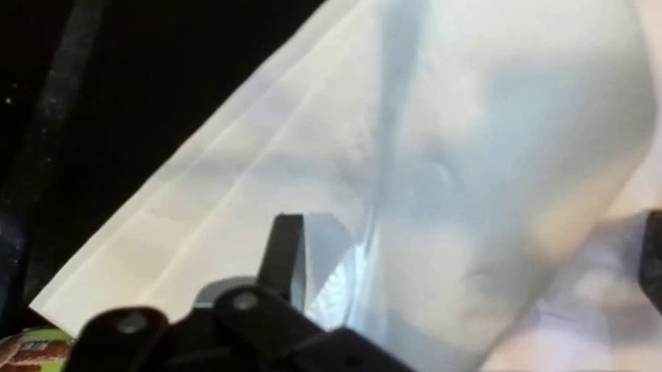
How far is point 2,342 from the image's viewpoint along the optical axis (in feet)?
0.719

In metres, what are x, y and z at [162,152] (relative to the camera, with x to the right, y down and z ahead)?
(-0.048, -0.010, 0.183)

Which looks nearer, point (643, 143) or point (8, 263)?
point (643, 143)

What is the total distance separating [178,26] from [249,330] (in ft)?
0.302

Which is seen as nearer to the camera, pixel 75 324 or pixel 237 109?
pixel 237 109

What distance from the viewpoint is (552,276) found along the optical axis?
165 mm

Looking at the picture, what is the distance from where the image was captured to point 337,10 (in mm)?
155

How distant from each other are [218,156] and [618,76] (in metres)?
0.105

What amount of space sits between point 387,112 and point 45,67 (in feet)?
0.317

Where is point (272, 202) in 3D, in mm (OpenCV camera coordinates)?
(-16, 4, 177)

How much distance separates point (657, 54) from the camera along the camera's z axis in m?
0.142

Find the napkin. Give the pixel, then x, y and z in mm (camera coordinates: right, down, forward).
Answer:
[510,35], at (42, -35, 146)

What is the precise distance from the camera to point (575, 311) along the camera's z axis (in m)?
0.169

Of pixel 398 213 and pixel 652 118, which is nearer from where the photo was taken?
pixel 652 118

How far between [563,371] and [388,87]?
0.304 ft

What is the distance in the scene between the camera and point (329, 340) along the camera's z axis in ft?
0.317

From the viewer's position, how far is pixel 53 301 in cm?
20.6

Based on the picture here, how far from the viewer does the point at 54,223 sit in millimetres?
202
